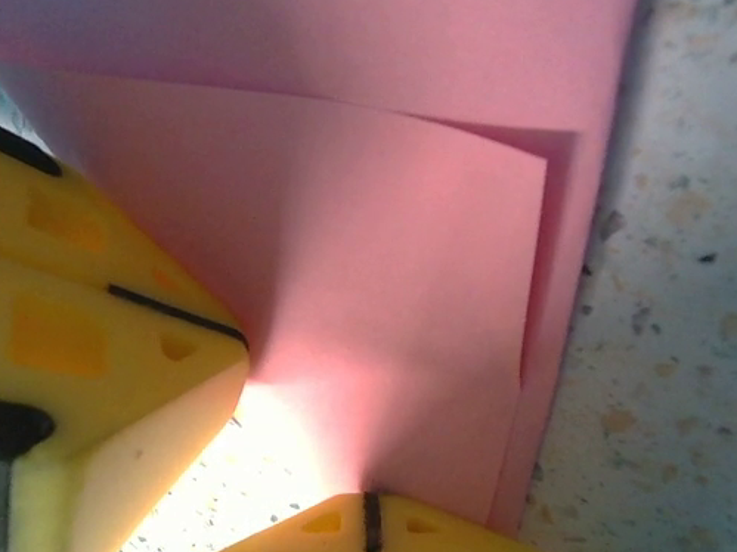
Q1. Which is closer to where the photo was taken from, the point at (582, 315) or the point at (355, 480)?
A1. point at (582, 315)

Q2. In this image, is the point at (436, 372) over 30 millimeters away from the camera? Reply YES or NO.
A2. YES

Q3. Estimate the distance from the camera to the point at (282, 189). (Unit: millimetres) Number only.
A3. 74

Q4. Does the point at (494, 539) sit beyond the 110 millimeters mark from the camera? Reply YES or NO.
A4. NO

